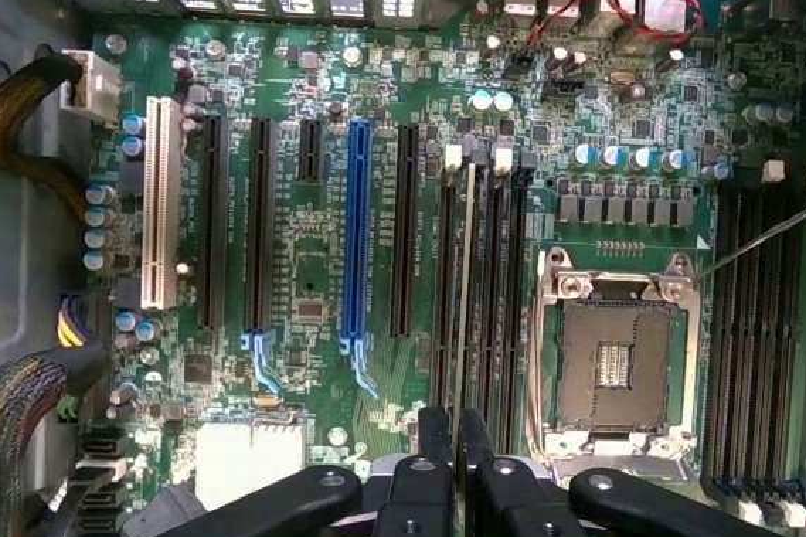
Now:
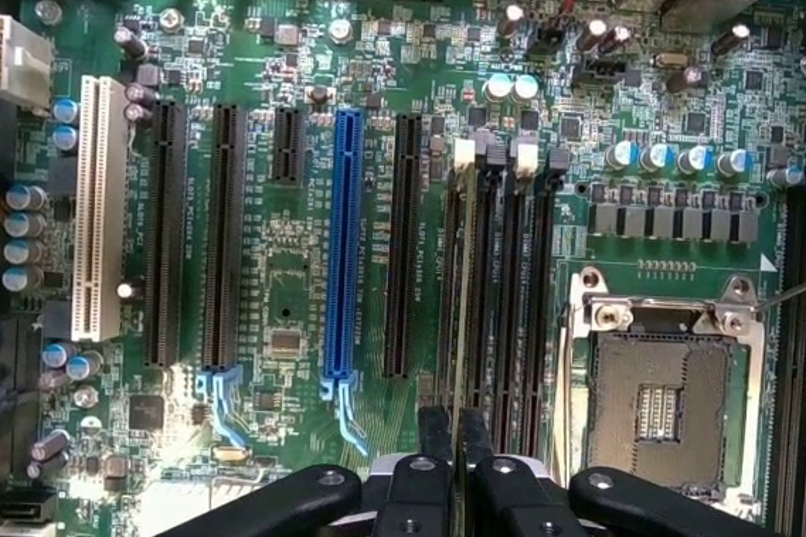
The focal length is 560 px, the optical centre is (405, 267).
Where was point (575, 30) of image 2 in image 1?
[544, 53]
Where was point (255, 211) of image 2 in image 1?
[285, 204]
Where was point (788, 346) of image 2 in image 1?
[719, 310]
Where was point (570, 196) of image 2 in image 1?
[540, 189]
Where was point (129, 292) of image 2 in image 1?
[186, 270]
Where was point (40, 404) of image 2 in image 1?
[112, 362]
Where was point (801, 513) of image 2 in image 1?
[730, 446]
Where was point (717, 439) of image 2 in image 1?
[662, 387]
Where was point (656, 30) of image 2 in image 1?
[610, 53]
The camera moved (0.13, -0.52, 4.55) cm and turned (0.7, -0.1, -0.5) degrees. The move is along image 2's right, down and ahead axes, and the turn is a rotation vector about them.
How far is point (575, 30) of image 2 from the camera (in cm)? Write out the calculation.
In image 1: (544, 53)
Lens distortion: small
Without the rotation = (544, 53) rotated by (-0.7, 0.1, 0.5) degrees = (546, 62)
Parallax in y = 62 - 30 = 32 px
Pixels from centre = 62 - 267 = -205 px
Depth = (focal length * move down - pixels from centre * move ahead) / parallax = (560 * (-0.52) - (-205) * 4.55) / 32 = (-291.2 - (-932.75)) / 32 = 641.55 / 32 = 20.0 cm
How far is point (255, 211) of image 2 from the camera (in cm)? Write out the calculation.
In image 1: (285, 204)
Lens distortion: small
Without the rotation = (285, 204) rotated by (-0.7, 0.1, 0.5) degrees = (287, 210)
Parallax in x = 287 - 255 = 32 px
Pixels from centre = 287 - 405 = -118 px
Depth = (focal length * move right - pixels from centre * move ahead) / parallax = (560 * 0.13 - (-118) * 4.55) / 32 = (72.8 - (-536.9)) / 32 = 609.7 / 32 = 19.1 cm
